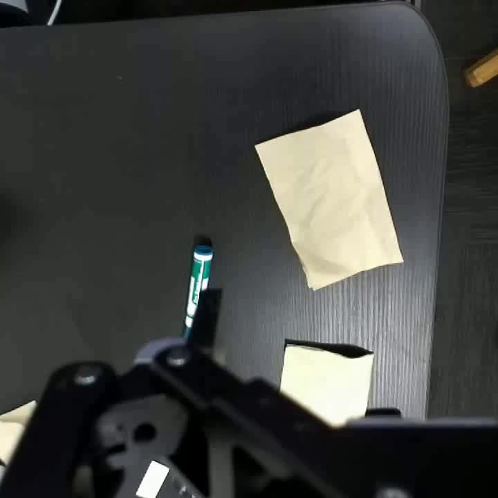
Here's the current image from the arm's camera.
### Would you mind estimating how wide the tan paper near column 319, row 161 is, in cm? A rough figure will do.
about 11 cm

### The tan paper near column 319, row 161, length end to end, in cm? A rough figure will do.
about 16 cm

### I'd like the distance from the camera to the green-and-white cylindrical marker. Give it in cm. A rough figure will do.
about 55 cm

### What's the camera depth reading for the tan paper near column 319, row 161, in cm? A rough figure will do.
about 51 cm

